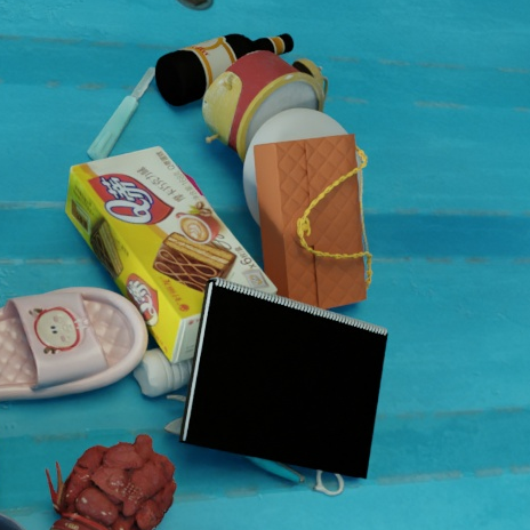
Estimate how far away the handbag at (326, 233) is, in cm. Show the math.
Edge pixels: (305, 138), (321, 308)
True size ≈ 17.4 cm
Size in the image = sqrt((321 - 305)^2 + (308 - 138)^2) = 171 px
Focal length ≈ 1050 px
Depth = focal length * true size / size in the image = 1050 * 17.4 / 171 = 106.8 cm
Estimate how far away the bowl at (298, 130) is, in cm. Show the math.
Edge pixels: (248, 210), (338, 122)
True size ≈ 13.4 cm
Size in the image = sqrt((338 - 248)^2 + (210 - 122)^2) = 126 px
Depth = focal length * true size / size in the image = 1050 * 13.4 / 126 = 111.7 cm
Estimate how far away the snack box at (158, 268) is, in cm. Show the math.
Edge pixels: (70, 169), (196, 333)
True size ≈ 20.3 cm
Size in the image = sqrt((196 - 70)^2 + (333 - 169)^2) = 207 px
Depth = focal length * true size / size in the image = 1050 * 20.3 / 207 = 103.0 cm
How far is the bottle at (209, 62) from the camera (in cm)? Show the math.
Edge pixels: (155, 85), (292, 37)
True size ≈ 16.9 cm
Size in the image = sqrt((292 - 155)^2 + (85 - 37)^2) = 145 px
Depth = focal length * true size / size in the image = 1050 * 16.9 / 145 = 122.4 cm
